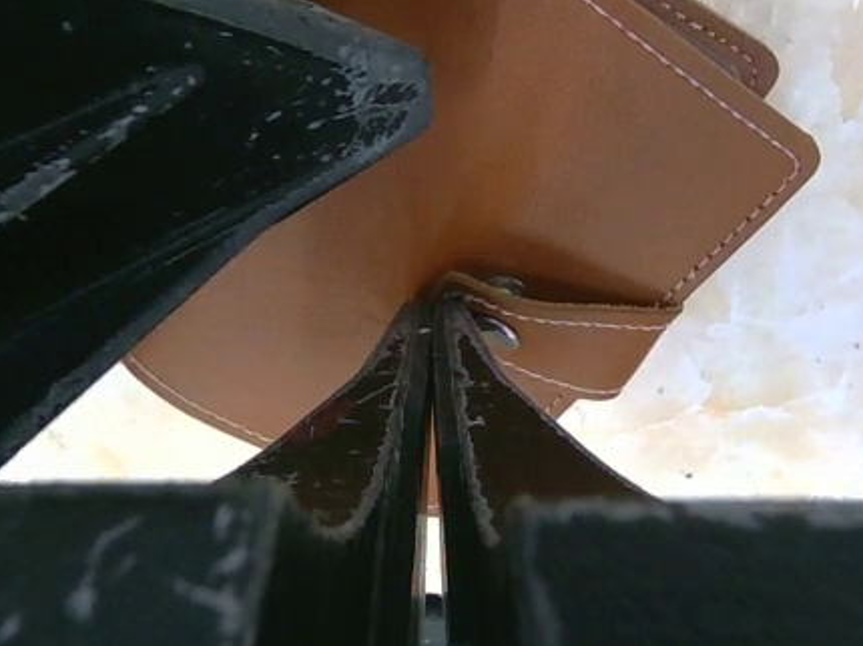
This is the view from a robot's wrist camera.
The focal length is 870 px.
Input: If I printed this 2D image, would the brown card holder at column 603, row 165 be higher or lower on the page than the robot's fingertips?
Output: Higher.
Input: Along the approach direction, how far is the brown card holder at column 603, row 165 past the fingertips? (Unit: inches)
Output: 0.4
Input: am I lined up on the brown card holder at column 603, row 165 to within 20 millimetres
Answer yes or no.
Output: No.
